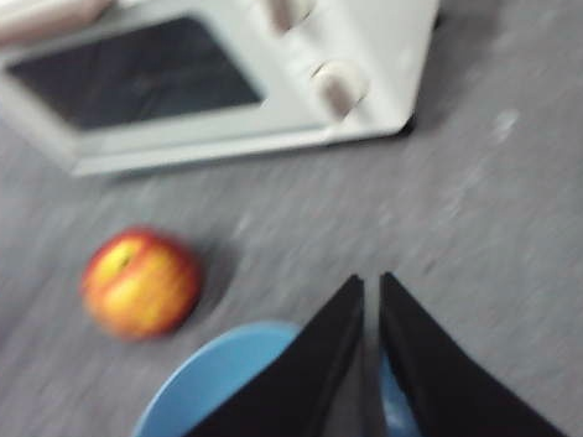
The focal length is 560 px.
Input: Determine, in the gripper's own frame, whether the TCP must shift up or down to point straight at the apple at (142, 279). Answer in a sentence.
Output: For pointing at the apple at (142, 279), the required vertical shift in the gripper's frame is down.
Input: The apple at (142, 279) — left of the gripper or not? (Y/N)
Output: Y
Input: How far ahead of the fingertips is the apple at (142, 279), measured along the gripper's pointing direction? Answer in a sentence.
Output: The fingertips would draw even with the apple at (142, 279) after a forward move of 205 millimetres.
